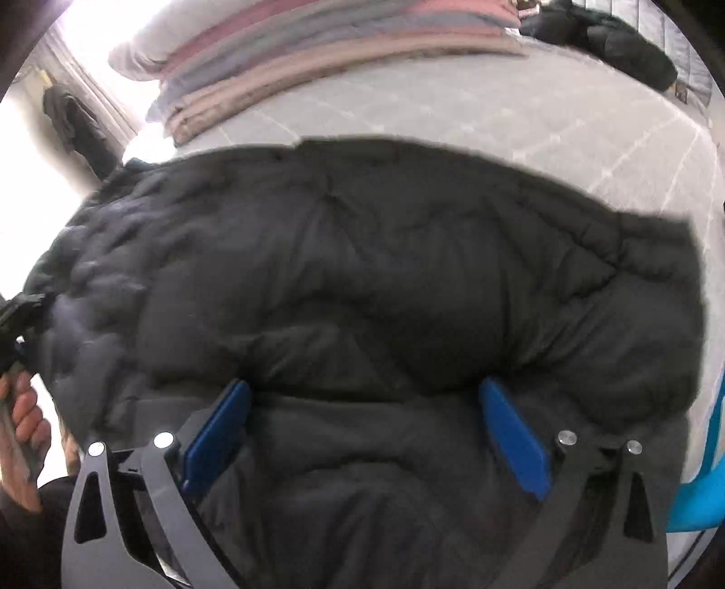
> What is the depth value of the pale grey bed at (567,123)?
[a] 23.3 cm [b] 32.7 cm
[a] 23.3 cm
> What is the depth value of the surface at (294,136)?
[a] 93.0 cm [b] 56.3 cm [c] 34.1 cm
[c] 34.1 cm
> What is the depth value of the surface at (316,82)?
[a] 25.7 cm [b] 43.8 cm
[b] 43.8 cm
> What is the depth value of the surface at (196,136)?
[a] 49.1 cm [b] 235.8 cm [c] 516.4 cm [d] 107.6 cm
[a] 49.1 cm
